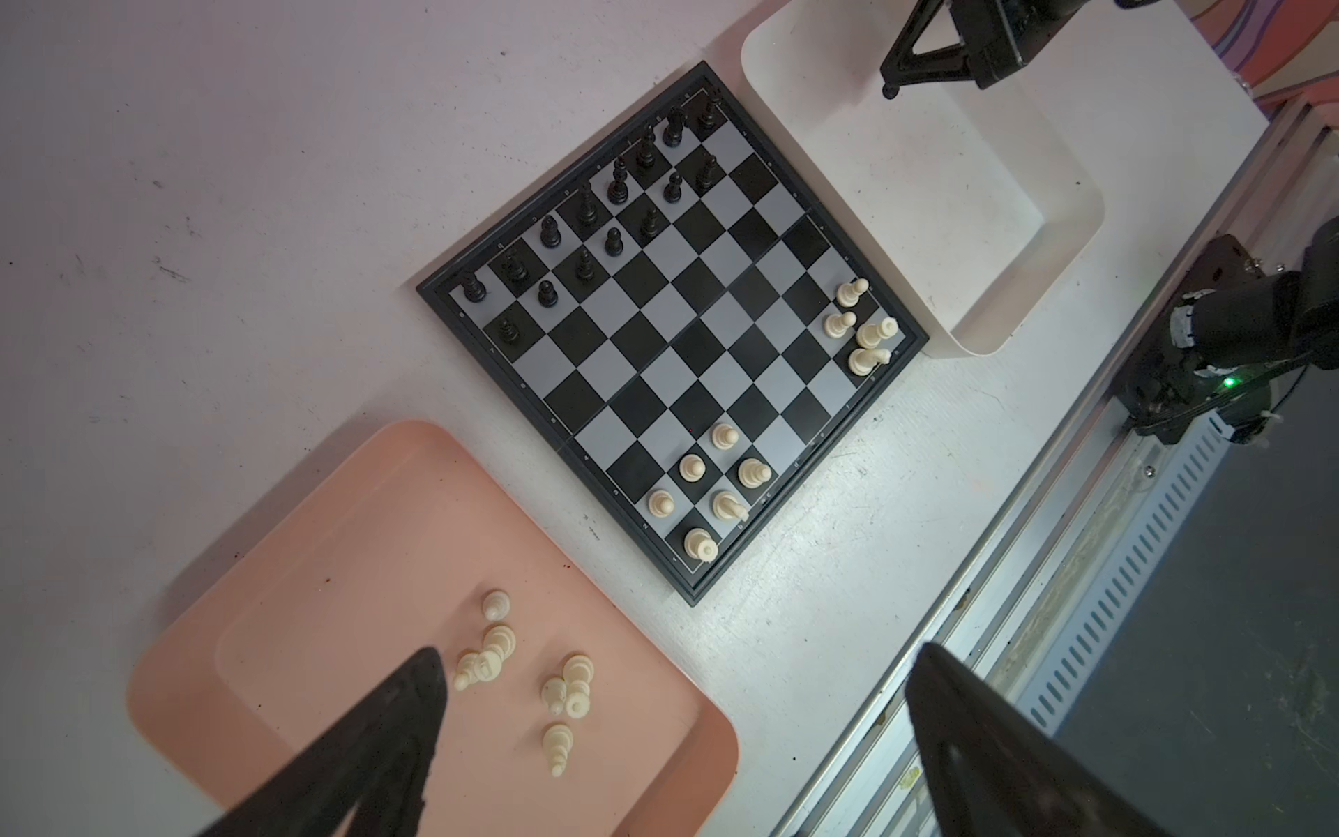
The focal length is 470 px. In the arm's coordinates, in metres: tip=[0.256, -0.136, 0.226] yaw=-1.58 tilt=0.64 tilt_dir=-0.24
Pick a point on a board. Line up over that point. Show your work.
Board: at (674, 333)
Spot straight below the gripper: (610, 549)
Error right in the image ≈ 0.038 m
Error up in the image ≈ 0.131 m
Image right, in the arm's axes = (cos(yaw), sin(yaw)) = (cos(-1.58), sin(-1.58)) = (-0.009, -1.000)
Image up, in the arm's axes = (-sin(yaw), cos(yaw)) = (1.000, -0.009)
Move = error right × image right + error up × image up = 0.038 × (-0.009, -1.000) + 0.131 × (1.000, -0.009) = (0.131, -0.039) m
New position = tip + move = (0.256, -0.136) + (0.131, -0.039) = (0.387, -0.175) m
Length of the move = √(0.131² + (-0.039)²) = 0.137 m
Already lined up (within 0.02 m)? 0.137 ≥ 0.02, so no
